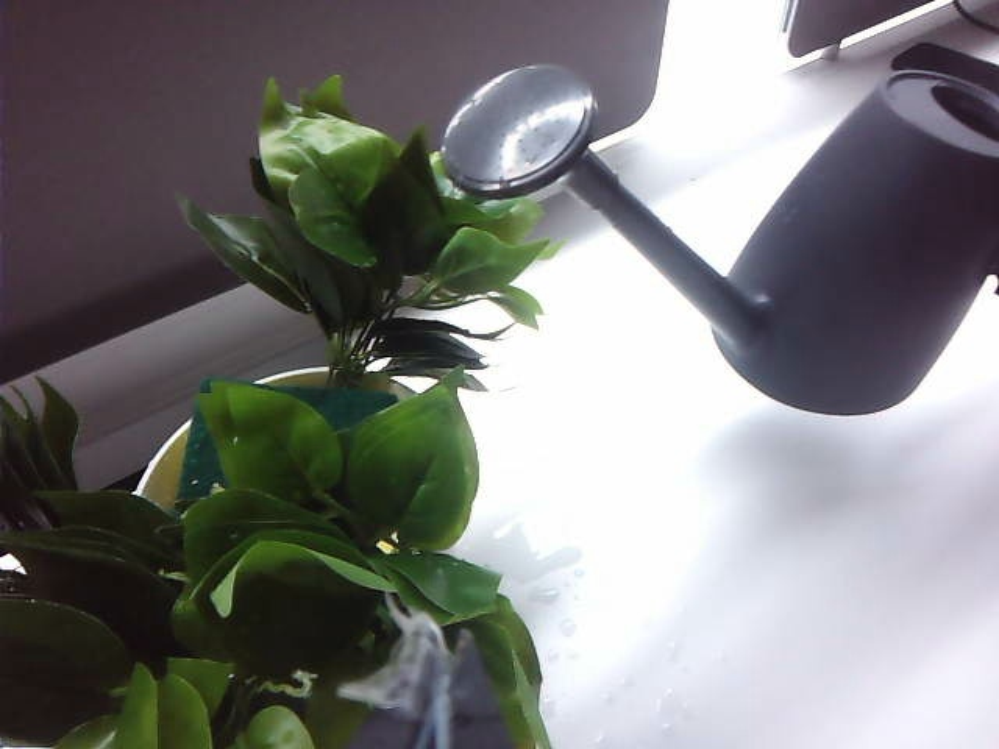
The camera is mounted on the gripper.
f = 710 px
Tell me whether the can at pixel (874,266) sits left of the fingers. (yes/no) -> no
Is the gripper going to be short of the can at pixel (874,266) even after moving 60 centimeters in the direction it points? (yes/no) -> no
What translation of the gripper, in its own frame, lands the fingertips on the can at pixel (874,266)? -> right by 19.4 centimeters, down by 4.9 centimeters and forward by 28.8 centimeters
